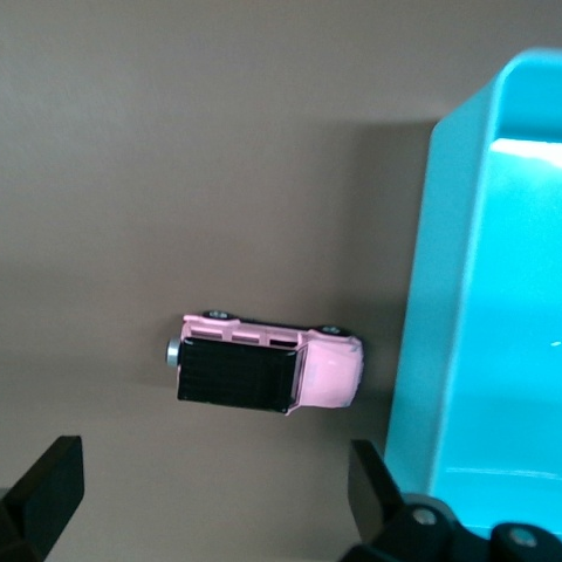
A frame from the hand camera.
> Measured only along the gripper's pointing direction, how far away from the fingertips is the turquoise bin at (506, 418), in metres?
Around 0.157 m.
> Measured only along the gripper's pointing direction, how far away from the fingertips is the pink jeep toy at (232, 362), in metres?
Around 0.118 m.
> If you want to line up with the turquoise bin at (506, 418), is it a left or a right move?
Right.
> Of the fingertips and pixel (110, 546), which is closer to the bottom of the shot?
Pixel (110, 546).
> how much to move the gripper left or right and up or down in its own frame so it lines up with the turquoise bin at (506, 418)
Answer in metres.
Right: 0.200 m, down: 0.058 m.
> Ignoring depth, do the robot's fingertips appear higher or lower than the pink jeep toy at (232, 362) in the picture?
Lower.
